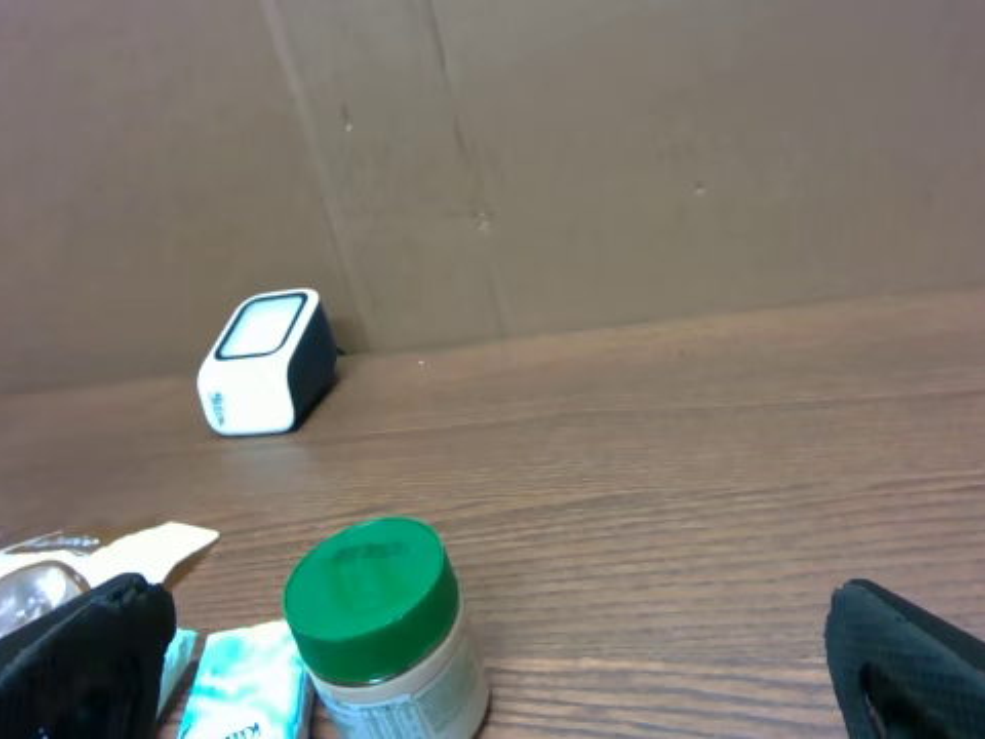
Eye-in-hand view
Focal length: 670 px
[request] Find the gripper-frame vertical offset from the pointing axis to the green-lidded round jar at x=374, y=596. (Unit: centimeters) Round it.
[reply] 11 cm down
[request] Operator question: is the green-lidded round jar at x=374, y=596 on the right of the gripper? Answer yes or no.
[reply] no
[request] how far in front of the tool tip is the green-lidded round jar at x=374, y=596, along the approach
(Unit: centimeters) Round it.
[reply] 12 cm
